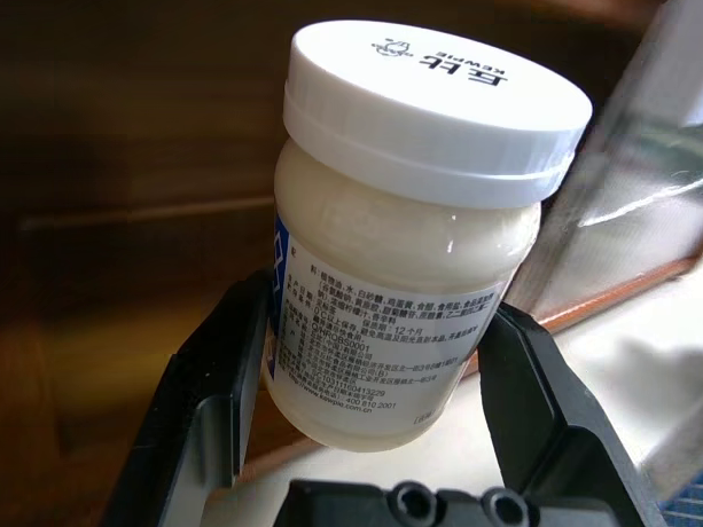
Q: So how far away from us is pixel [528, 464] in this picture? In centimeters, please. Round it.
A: It's about 8 cm away.
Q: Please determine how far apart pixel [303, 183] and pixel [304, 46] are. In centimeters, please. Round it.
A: About 2 cm, straight-line.
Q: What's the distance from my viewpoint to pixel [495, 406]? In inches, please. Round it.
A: It's 4 in away.
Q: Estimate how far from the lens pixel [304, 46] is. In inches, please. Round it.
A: It's about 3 in away.
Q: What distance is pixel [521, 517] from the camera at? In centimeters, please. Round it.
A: Roughly 6 cm from the viewpoint.
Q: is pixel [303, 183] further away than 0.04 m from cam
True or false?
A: true
